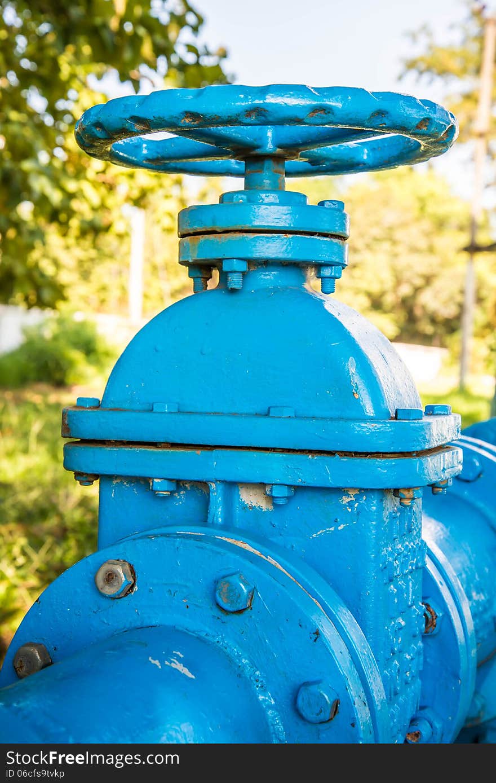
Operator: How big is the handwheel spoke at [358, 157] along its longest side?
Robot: Approximately 0.14 m
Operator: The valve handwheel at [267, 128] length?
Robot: Approximately 0.35 m
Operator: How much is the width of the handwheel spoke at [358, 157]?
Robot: Approximately 0.03 m
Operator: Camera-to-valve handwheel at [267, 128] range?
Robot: Approximately 1.30 m
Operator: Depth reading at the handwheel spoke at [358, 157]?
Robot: Approximately 1.36 m
